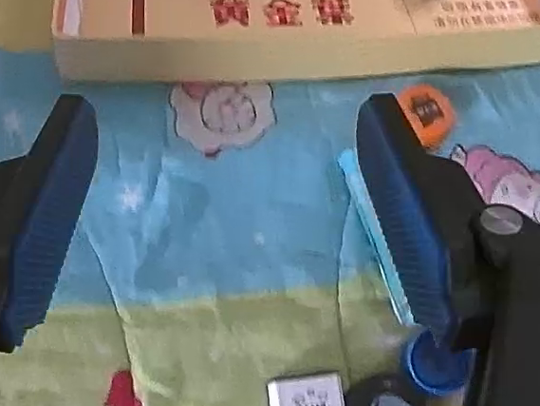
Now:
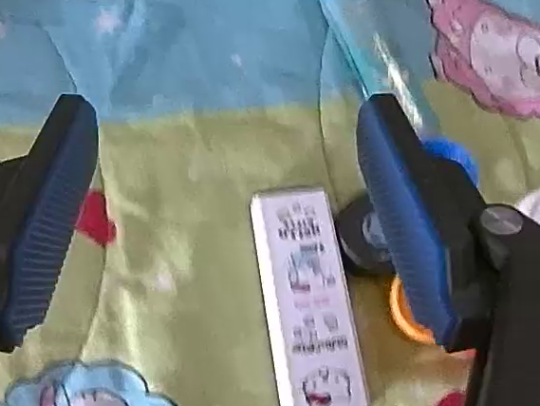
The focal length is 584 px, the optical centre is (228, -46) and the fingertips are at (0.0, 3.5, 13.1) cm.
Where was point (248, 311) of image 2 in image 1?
out of view
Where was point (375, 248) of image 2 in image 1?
out of view
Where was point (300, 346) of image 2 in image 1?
out of view
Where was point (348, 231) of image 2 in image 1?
out of view
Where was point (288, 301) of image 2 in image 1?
out of view
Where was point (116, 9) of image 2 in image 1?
[139, 185]
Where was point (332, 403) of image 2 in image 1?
out of view
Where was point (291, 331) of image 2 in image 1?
out of view
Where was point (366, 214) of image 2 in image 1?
[375, 395]
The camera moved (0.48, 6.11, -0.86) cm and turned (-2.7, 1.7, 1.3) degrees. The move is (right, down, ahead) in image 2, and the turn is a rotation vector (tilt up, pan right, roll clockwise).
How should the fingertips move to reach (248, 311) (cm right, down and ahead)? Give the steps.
In image 1: out of view, so can't triangulate
Depth by eye: about 15.5 cm
Right of the camera: about 0.6 cm
Down from the camera: about 10.9 cm
From the fingertips = (right, down, depth) - fingertips = (0.6, 10.9, 15.5) - (0.0, 3.5, 13.1) = (0.6, 7.4, 2.4) cm
Between the fingers? no
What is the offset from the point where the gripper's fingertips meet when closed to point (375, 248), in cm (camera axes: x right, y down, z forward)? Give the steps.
In image 1: out of view, so can't triangulate
Depth by eye: about 16.4 cm
Right of the camera: about 4.7 cm
Down from the camera: about 9.3 cm
From the fingertips = (right, down, depth) - fingertips = (4.7, 9.3, 16.4) - (0.0, 3.5, 13.1) = (4.7, 5.8, 3.3) cm
Between the fingers? no
